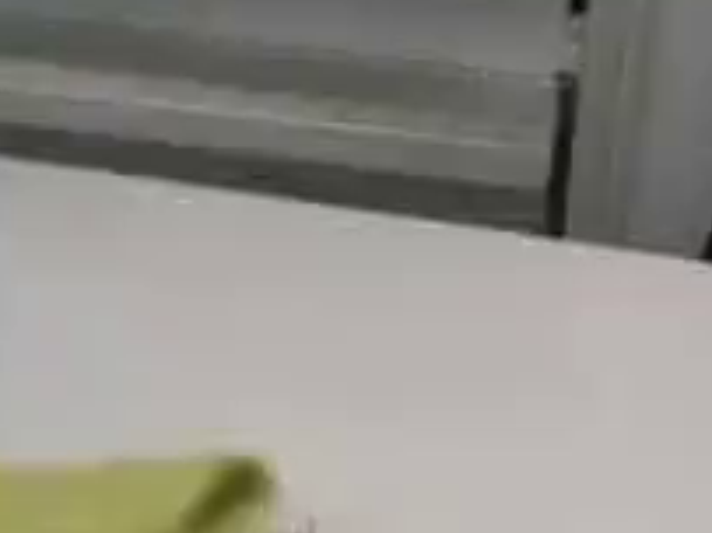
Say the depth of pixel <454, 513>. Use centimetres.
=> roughly 36.4 cm
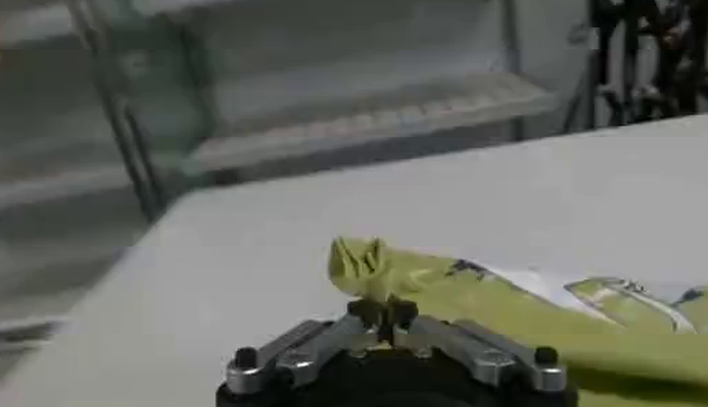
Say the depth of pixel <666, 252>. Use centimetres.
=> roughly 32.7 cm
